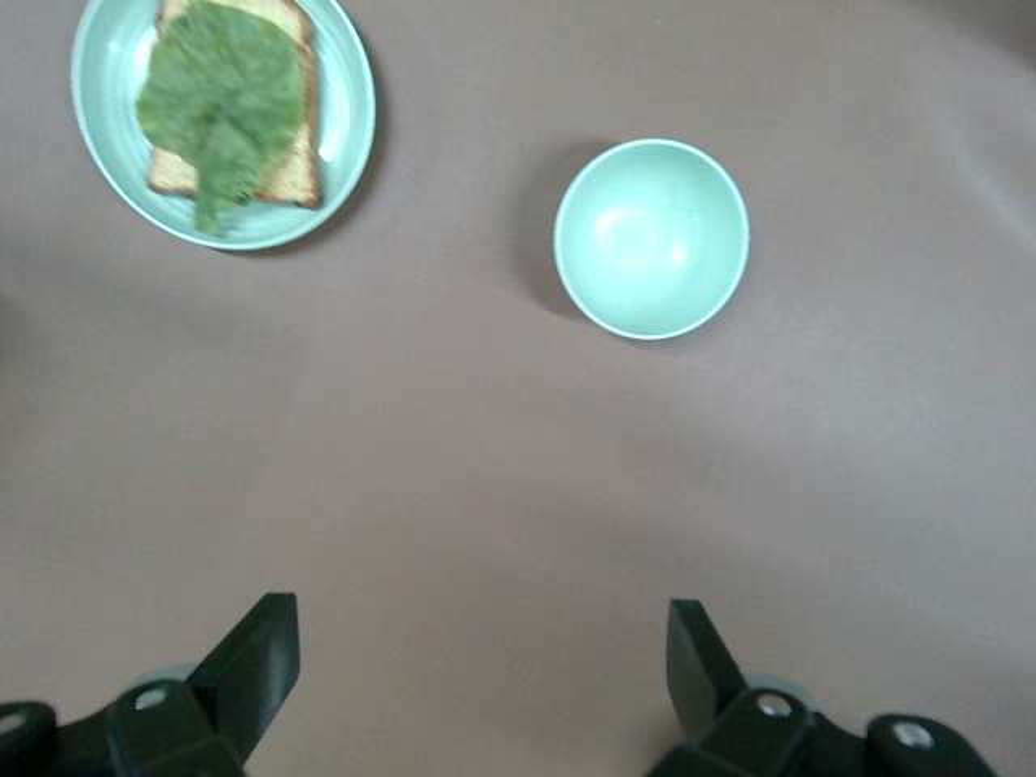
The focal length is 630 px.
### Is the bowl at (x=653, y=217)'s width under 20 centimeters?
yes

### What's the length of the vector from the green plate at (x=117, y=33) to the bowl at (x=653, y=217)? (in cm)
Looks like 39.5 centimeters.

